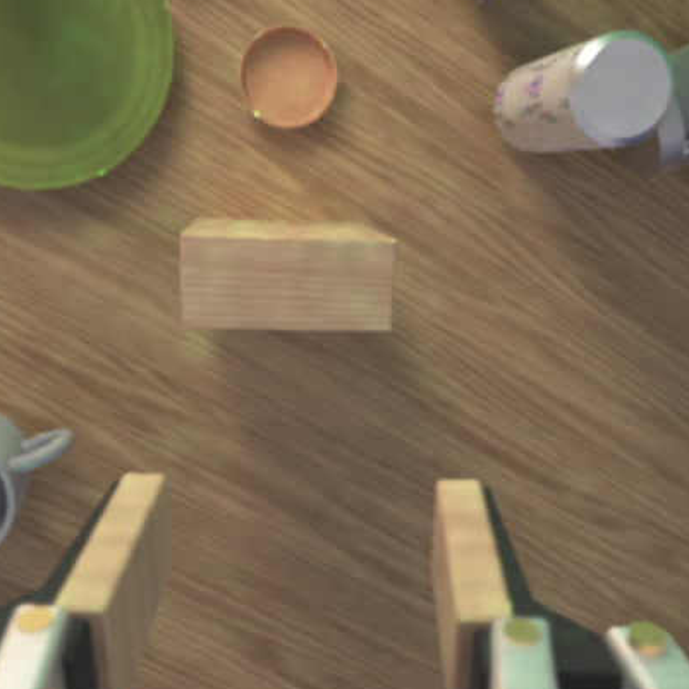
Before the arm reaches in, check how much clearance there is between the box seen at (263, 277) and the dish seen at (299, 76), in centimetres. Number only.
5.5

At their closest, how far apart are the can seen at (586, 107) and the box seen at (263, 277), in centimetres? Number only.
10.4

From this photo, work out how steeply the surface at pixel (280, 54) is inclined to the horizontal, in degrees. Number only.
0

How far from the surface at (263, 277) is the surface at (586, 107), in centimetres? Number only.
17.3

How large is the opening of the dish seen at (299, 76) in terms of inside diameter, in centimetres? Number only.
5.5

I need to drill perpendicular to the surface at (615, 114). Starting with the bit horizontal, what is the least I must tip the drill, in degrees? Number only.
90

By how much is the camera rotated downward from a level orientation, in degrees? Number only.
77

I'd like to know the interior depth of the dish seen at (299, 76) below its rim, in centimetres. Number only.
0.9

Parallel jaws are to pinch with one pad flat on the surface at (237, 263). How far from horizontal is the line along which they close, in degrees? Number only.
90

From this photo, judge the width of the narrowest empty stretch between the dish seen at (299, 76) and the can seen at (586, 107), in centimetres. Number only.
9.9

